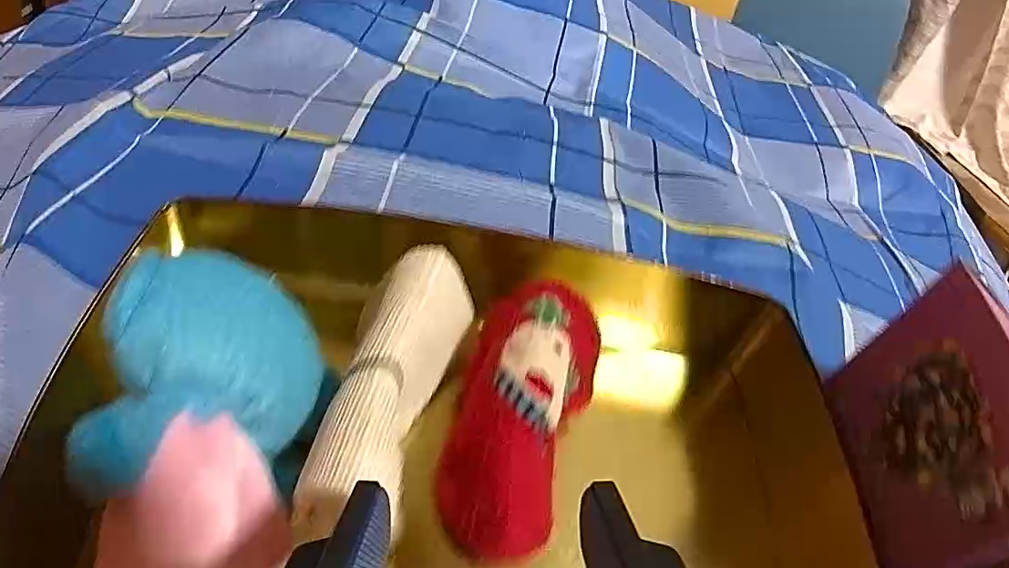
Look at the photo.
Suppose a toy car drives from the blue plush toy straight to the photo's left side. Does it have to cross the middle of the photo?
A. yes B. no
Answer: B. no
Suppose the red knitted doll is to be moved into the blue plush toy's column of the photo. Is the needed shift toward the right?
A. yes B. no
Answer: B. no
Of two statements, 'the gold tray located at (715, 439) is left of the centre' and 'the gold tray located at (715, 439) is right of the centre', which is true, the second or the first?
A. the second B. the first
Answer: A. the second
